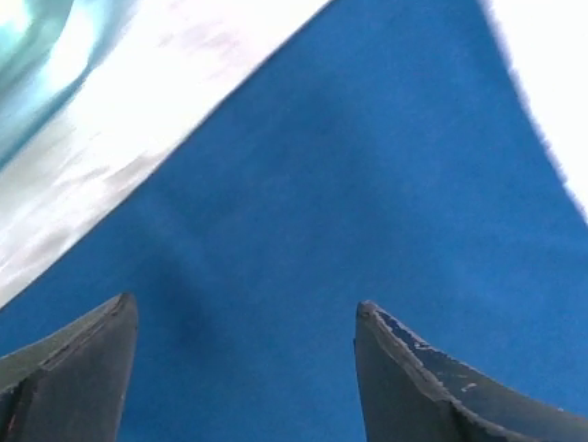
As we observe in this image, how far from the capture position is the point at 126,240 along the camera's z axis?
245 millimetres

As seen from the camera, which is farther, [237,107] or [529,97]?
[529,97]

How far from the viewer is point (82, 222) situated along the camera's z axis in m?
0.238

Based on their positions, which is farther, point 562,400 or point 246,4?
point 562,400

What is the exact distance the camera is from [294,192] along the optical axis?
0.275 m

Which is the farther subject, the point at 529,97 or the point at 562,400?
the point at 562,400

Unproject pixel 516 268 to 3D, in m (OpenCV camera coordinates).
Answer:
(0.142, 0.031, 0.347)

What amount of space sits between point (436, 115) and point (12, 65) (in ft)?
0.705

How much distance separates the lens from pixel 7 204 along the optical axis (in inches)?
8.82

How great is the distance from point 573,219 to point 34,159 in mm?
328

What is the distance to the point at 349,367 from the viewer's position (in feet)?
0.999

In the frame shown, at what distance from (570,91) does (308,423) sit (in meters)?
0.261

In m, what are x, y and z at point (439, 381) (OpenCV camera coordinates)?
(0.025, 0.027, 0.091)

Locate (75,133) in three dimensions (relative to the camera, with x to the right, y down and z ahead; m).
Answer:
(-0.096, -0.038, 0.231)

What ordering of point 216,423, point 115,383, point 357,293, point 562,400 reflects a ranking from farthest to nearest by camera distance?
point 562,400, point 357,293, point 216,423, point 115,383

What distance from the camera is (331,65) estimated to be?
27.5 centimetres

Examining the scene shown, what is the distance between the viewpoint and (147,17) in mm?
237

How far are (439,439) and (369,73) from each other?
237 mm

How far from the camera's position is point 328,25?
0.893 ft

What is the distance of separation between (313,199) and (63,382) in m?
0.199

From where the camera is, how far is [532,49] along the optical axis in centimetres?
33.0

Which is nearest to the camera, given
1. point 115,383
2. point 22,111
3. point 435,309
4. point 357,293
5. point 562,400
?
point 115,383

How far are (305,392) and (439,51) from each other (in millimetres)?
202
